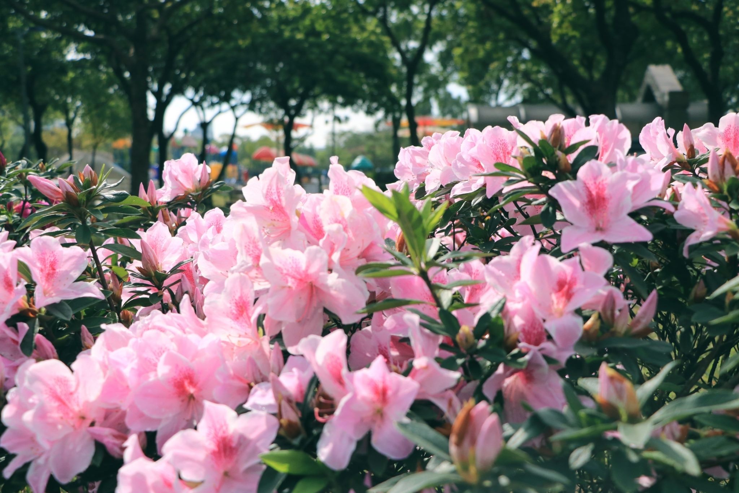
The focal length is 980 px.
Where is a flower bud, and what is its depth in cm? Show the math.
Location: (475, 440)
Opposite edges: (470, 483), (480, 402)
Size in the image = √((480 - 470)² + (483 - 402)²) = 82 px
True size ≈ 4.9 cm
Depth = focal length × true size / size in the image = 980 × 4.9 / 82 = 58.6 cm
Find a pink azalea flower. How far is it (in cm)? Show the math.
Location: (370, 415)
Opposite edges: (328, 466), (401, 375)
Size in the image = √((401 - 328)² + (466 - 375)²) = 117 px
True size ≈ 7.0 cm
Depth = focal length × true size / size in the image = 980 × 7.0 / 117 = 58.6 cm
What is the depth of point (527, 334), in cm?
60.4
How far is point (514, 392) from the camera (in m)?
0.604
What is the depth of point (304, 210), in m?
0.611
